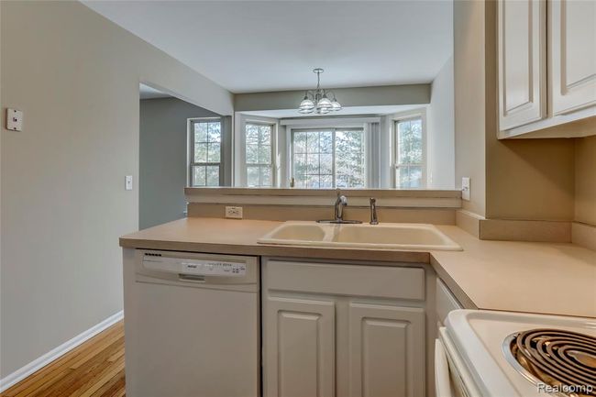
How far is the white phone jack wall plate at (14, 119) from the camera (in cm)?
183.0
